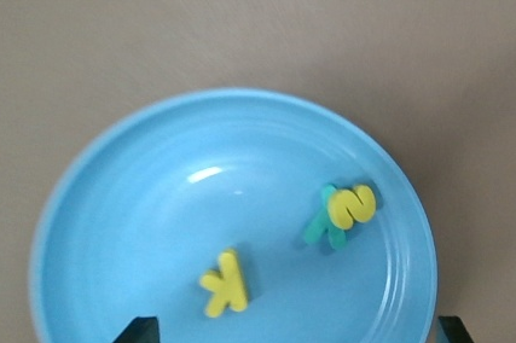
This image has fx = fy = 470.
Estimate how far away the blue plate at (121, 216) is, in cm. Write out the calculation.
Real span ≈ 19.9 cm
Opposite edges: (30, 262), (436, 262)
Apparent span = 436 − 30 = 406 px
Distance = focal length × real span / apparent span = 470 × 19.9 / 406 = 23.0 cm
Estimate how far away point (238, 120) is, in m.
0.236
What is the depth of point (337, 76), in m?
0.248
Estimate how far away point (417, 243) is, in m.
0.243
